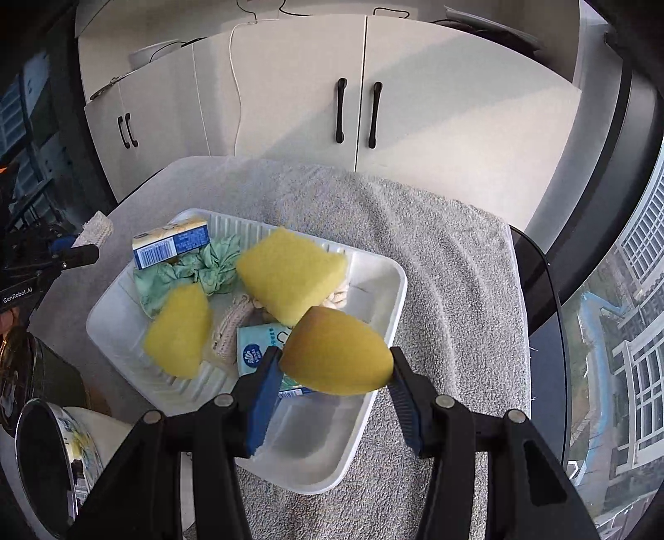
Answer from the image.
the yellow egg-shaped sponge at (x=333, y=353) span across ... 4.6 centimetres
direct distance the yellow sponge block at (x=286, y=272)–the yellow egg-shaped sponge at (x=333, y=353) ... 9.2 centimetres
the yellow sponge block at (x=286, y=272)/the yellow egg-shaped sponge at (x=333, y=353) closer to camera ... The yellow egg-shaped sponge
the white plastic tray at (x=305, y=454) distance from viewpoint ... 14.8 centimetres
